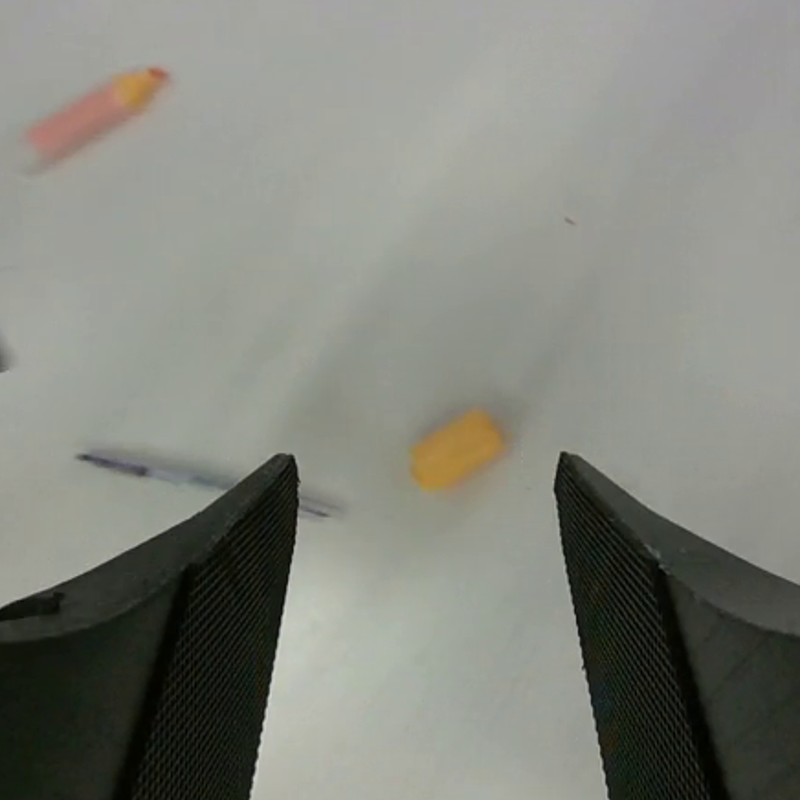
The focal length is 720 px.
Please report the left/right offset of the orange-ended pen near (70, 129) from the gripper. In cm, please. left 20.7 centimeters
How far to go forward till I'm level with the orange-ended pen near (70, 129) in cm? 29.9 centimeters
